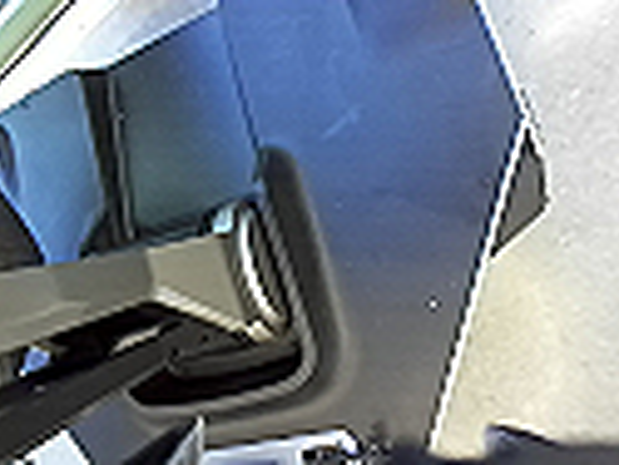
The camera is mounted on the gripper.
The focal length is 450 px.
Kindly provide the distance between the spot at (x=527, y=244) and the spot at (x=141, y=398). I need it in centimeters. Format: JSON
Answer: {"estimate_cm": 53.0}
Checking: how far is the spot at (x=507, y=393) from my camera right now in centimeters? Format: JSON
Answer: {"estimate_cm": 64.9}
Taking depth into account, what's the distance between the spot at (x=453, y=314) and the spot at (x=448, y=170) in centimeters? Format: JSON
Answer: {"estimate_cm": 11.6}
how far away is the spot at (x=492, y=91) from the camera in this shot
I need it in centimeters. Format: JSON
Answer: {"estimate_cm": 36.8}
